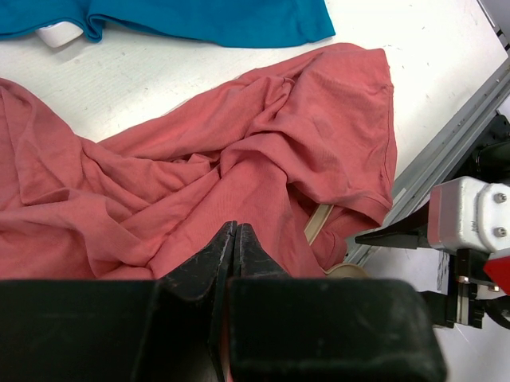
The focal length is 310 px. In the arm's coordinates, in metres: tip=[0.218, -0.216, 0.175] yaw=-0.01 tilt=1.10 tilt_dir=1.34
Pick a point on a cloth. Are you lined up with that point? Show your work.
Cloth: at (229, 23)
Spot straight below the gripper: (187, 236)
Error right in the picture ≈ 0.042 m
Error up in the picture ≈ 0.229 m
Picture right, in the arm's axes = (cos(yaw), sin(yaw)) = (cos(-0.01), sin(-0.01)) = (1.000, -0.010)
Picture up, in the arm's axes = (-sin(yaw), cos(yaw)) = (0.010, 1.000)
Move = error right × picture right + error up × picture up = 0.042 × (1.000, -0.010) + 0.229 × (0.010, 1.000) = (0.044, 0.229) m
Target = tip + move = (0.218, -0.216) + (0.044, 0.229) = (0.262, 0.013) m
Length of the move = √(0.044² + 0.229²) = 0.233 m
Lined up (within 0.02 m)? 0.233 ≥ 0.02, so no
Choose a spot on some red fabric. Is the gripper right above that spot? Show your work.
Red fabric: at (292, 135)
Spot straight below the gripper: (187, 236)
Error right in the picture ≈ 0.092 m
Error up in the picture ≈ 0.095 m
Picture right, in the arm's axes = (cos(yaw), sin(yaw)) = (cos(-0.01), sin(-0.01)) = (1.000, -0.010)
Picture up, in the arm's axes = (-sin(yaw), cos(yaw)) = (0.010, 1.000)
Move = error right × picture right + error up × picture up = 0.092 × (1.000, -0.010) + 0.095 × (0.010, 1.000) = (0.093, 0.094) m
Target = tip + move = (0.218, -0.216) + (0.093, 0.094) = (0.311, -0.122) m
Length of the move = √(0.093² + 0.094²) = 0.132 m
Lined up (within 0.02 m)? 0.132 ≥ 0.02, so no
